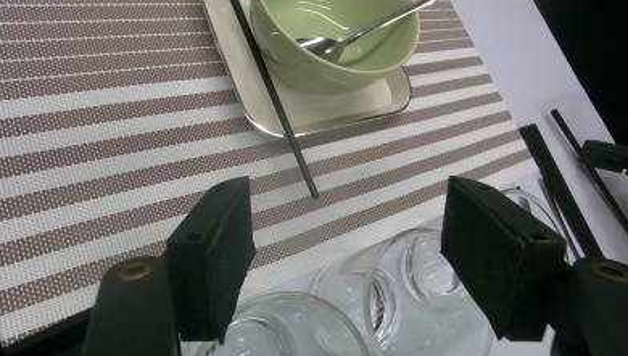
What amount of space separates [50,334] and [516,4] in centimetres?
56.3

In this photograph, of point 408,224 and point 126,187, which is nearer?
point 126,187

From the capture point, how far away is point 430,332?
0.252m

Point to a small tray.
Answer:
(327, 108)

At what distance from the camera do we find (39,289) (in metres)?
0.174

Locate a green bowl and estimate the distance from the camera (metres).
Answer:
[335, 28], 0.291 metres

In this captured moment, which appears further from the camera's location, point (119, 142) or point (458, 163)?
point (458, 163)

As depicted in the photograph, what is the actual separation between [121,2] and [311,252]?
0.708 feet

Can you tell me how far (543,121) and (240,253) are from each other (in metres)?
0.421

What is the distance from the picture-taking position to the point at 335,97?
28.3cm

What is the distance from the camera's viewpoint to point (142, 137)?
217 mm

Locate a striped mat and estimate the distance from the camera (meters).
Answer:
(94, 132), 0.207 meters

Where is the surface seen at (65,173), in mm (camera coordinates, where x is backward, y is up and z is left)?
(-195, 3, 139)

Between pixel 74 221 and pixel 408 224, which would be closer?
pixel 74 221

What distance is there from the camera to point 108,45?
0.228m

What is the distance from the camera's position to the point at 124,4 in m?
0.242

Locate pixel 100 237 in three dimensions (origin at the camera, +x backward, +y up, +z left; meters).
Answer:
(-0.191, -0.033, 0.117)

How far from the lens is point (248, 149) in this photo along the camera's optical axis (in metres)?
0.242

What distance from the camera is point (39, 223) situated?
18.3 cm

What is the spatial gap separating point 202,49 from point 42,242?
6.22 inches

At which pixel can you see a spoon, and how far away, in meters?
(367, 28), 0.263 meters
